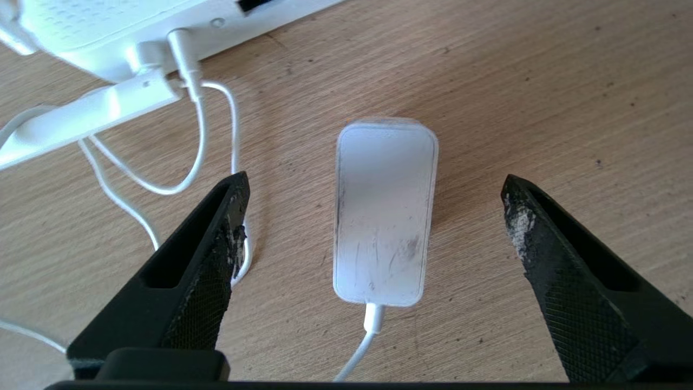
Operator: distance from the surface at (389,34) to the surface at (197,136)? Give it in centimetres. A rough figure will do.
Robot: 10 cm
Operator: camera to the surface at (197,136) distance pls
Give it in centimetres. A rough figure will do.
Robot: 17 cm
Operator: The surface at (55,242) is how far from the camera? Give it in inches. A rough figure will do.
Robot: 7 in
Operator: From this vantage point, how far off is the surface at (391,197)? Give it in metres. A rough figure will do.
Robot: 0.11 m
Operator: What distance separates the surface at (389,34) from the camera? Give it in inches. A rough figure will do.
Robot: 7 in
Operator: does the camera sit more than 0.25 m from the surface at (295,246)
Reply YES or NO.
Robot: NO
